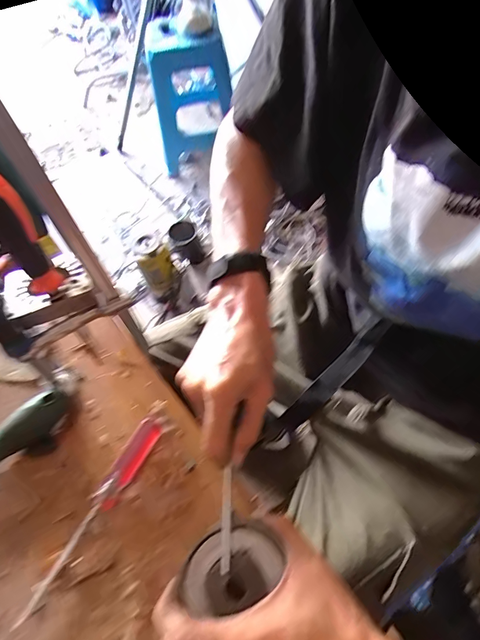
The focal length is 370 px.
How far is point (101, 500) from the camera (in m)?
0.301
